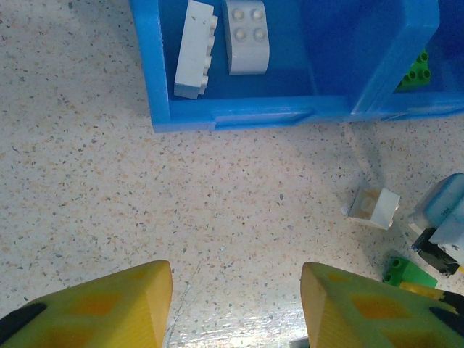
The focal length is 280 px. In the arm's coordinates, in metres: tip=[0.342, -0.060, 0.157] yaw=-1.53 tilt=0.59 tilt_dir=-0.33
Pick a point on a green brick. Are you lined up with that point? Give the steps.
Green brick: at (402, 271)
Where the gripper would land: (195, 227)
Error right in the image ≈ 0.186 m
Error up in the image ≈ -0.042 m
Image right, in the arm's axes = (cos(yaw), sin(yaw)) = (cos(-1.53), sin(-1.53)) = (0.041, -0.999)
Image up, in the arm's axes = (-sin(yaw), cos(yaw)) = (0.999, 0.041)
Move = error right × image right + error up × image up = 0.186 × (0.041, -0.999) + (-0.042) × (0.999, 0.041) = (-0.034, -0.188) m
Target = tip + move = (0.342, -0.060) + (-0.034, -0.188) = (0.308, -0.248) m
Length of the move = √((-0.034)² + (-0.188)²) = 0.191 m
Lined up (within 0.02 m)? 0.191 ≥ 0.02, so no
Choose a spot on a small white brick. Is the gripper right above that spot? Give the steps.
Small white brick: at (245, 25)
Where the gripper would land: (195, 227)
Error right in the image ≈ 0.035 m
Error up in the image ≈ 0.164 m
Image right, in the arm's axes = (cos(yaw), sin(yaw)) = (cos(-1.53), sin(-1.53)) = (0.041, -0.999)
Image up, in the arm's axes = (-sin(yaw), cos(yaw)) = (0.999, 0.041)
Move = error right × image right + error up × image up = 0.035 × (0.041, -0.999) + 0.164 × (0.999, 0.041) = (0.165, -0.028) m
Target = tip + move = (0.342, -0.060) + (0.165, -0.028) = (0.507, -0.088) m
Length of the move = √(0.165² + (-0.028)²) = 0.167 m
Lined up (within 0.02 m)? 0.167 ≥ 0.02, so no
